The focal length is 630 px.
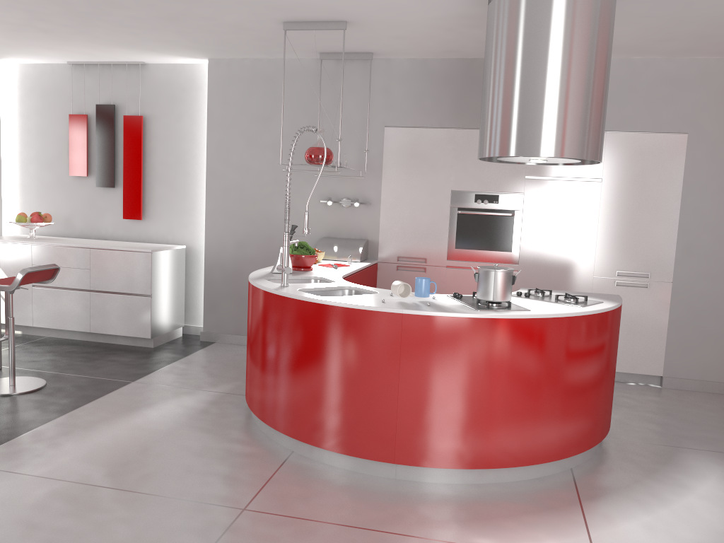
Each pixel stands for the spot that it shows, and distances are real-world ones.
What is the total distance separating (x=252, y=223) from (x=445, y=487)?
10.9ft

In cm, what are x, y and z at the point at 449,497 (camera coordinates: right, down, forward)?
(42, 109, 301)

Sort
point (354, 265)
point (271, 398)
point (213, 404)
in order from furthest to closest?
point (354, 265) → point (213, 404) → point (271, 398)

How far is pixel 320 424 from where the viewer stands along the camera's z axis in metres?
3.28

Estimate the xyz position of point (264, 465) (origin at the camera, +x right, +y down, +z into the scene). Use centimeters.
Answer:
(-51, 101, 327)

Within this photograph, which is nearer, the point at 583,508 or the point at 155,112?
the point at 583,508

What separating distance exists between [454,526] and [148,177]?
467 centimetres

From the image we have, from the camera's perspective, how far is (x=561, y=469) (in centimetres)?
337

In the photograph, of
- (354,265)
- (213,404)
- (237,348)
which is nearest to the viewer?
(213,404)

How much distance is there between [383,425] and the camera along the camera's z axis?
10.3 feet

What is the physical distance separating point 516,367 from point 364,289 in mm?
1024

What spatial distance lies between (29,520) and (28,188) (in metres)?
4.71

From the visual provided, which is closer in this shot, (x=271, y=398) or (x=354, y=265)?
(x=271, y=398)

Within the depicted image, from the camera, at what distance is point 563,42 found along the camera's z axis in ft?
9.86

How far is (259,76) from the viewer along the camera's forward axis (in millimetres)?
5568

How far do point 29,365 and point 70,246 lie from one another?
122 cm

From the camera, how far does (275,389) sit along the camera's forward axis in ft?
11.5

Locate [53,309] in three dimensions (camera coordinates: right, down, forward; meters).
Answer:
(-2.82, 0.35, 5.72)

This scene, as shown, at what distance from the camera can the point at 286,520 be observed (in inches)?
108

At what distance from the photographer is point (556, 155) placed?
10.1 feet

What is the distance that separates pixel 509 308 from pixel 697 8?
2.15 meters

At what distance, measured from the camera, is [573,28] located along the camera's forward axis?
2996 mm

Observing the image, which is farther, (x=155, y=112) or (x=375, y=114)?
(x=155, y=112)
